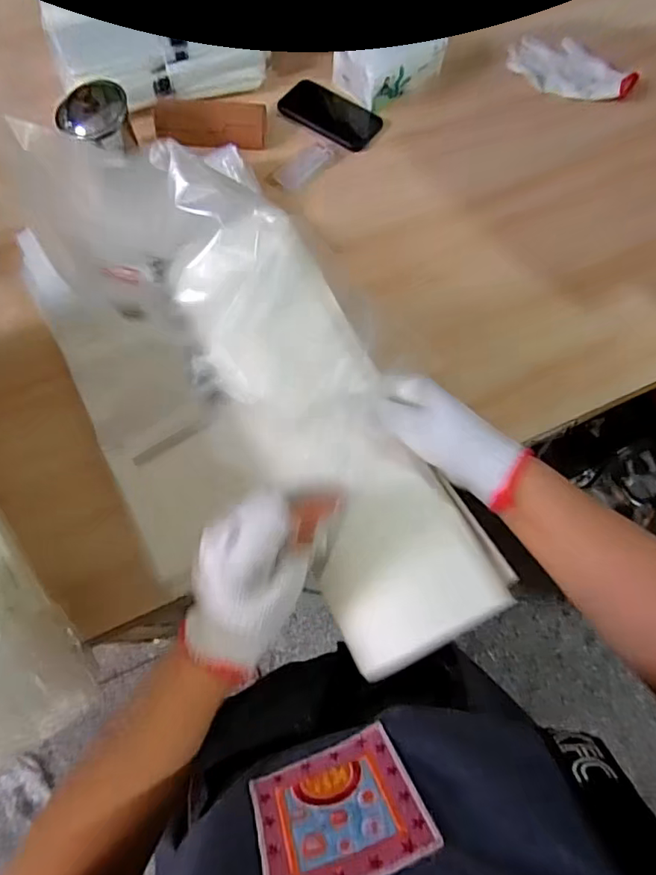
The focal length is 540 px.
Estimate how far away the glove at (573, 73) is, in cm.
81.6
